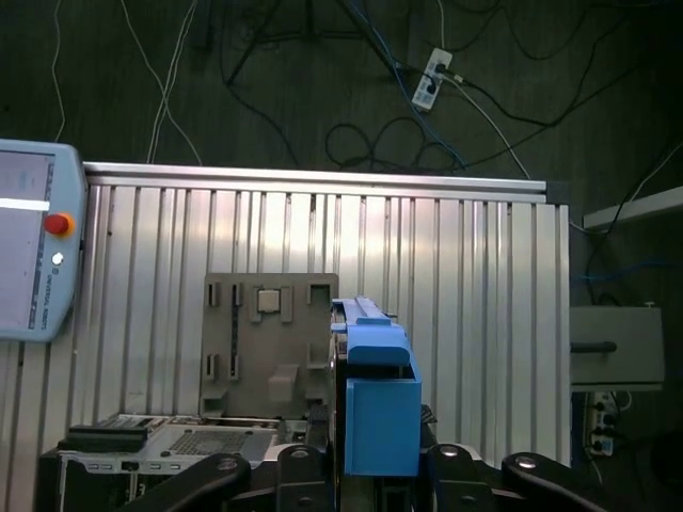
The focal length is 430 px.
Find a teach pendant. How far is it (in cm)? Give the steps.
Position in the image: (32, 251)
Endpoints: (43, 143), (43, 341)
Size in pixels = 341 - 143 = 198 px
Actual size: about 29.8 cm
Depth = focal length * actual size / size in pixels = 430 * 29.8 / 198 = 64.7 cm
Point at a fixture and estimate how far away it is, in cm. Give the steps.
Position in the image: (269, 341)
Endpoints: (264, 417), (272, 273)
Size in pixels = sqrt((272 - 264)^2 + (417 - 273)^2) = 144 px
Actual size: about 21.9 cm
Depth = focal length * actual size / size in pixels = 430 * 21.9 / 144 = 65.4 cm
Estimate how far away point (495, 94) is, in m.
1.577
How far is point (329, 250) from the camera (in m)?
0.673
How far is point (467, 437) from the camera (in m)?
0.656
